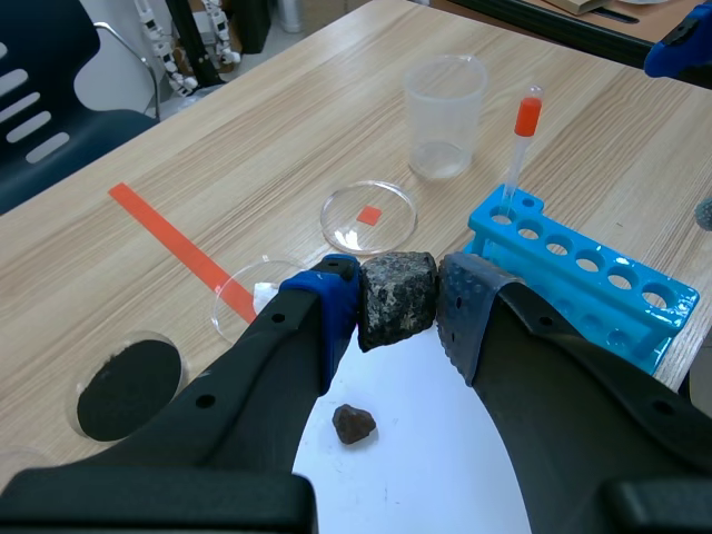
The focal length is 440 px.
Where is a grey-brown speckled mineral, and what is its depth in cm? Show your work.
Position in the image: (398, 280)
Opposite edges: (398, 253), (398, 340)
Size in the image = 340 - 253 = 87 px
Physical size ≈ 2.9 cm
Depth = focal length × physical size / size in the image = 440 × 2.9 / 87 = 14.7 cm
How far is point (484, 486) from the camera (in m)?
0.280
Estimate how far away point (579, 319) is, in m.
0.324
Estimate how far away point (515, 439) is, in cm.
10.5
